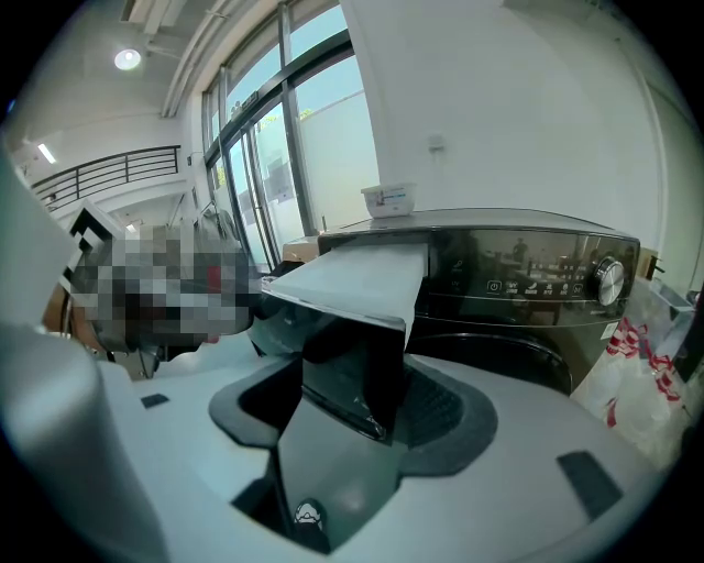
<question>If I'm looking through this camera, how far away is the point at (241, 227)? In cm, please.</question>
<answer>243.6 centimeters</answer>
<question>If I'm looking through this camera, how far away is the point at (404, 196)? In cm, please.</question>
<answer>41.5 centimeters</answer>
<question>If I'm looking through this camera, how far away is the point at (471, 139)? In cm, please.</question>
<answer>63.2 centimeters</answer>
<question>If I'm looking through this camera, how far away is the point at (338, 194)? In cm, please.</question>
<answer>140.3 centimeters</answer>
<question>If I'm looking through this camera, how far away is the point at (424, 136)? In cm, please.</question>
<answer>74.6 centimeters</answer>
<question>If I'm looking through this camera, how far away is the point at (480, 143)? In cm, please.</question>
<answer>61.9 centimeters</answer>
